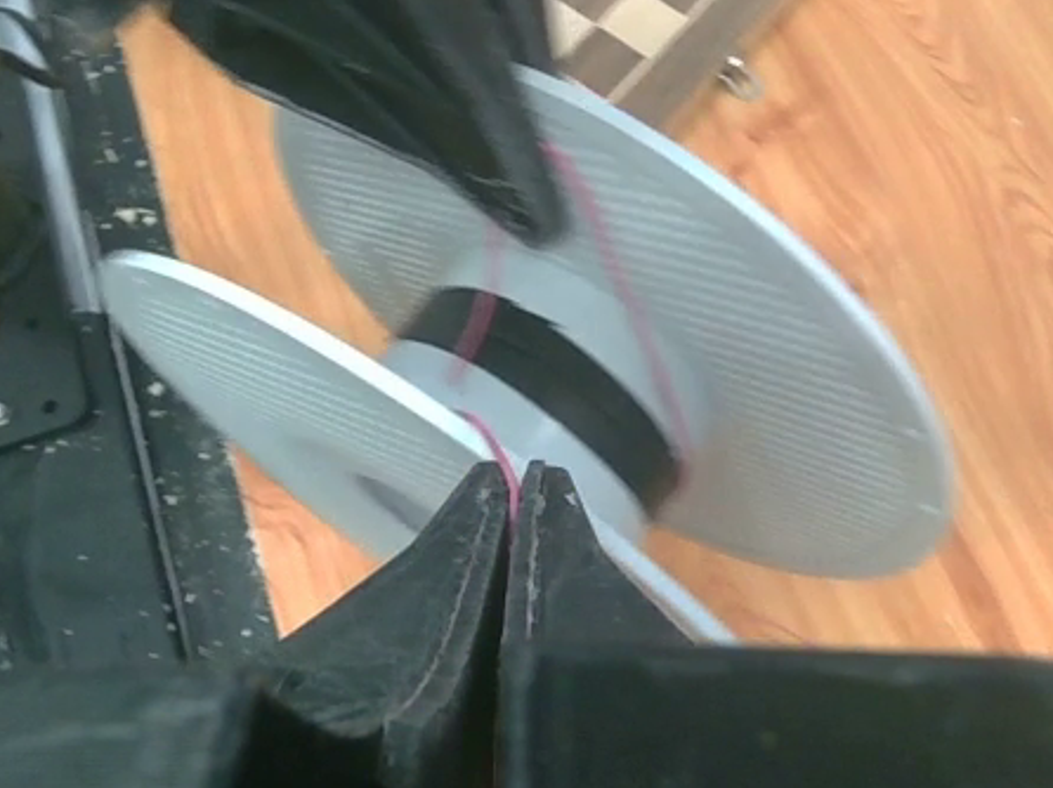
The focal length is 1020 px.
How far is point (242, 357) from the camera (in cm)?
20.4
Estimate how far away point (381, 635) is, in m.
0.08
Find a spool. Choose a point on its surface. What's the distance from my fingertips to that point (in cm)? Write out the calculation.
Where the fingertips would meet: at (506, 490), depth ≈ 14.9 cm
Spool: at (721, 397), depth ≈ 22.7 cm
Forward = object depth − fingertip depth = 22.7 − 14.9 = 7.8 cm
Right of the fingertips ≈ 4.5 cm
Down from the fingertips ≈ -1.1 cm
Distance = √(forward² + right² + down²) = √(7.8² + 4.5² + (-1.1)²) = 9.1 cm
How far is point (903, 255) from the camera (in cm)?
46.0
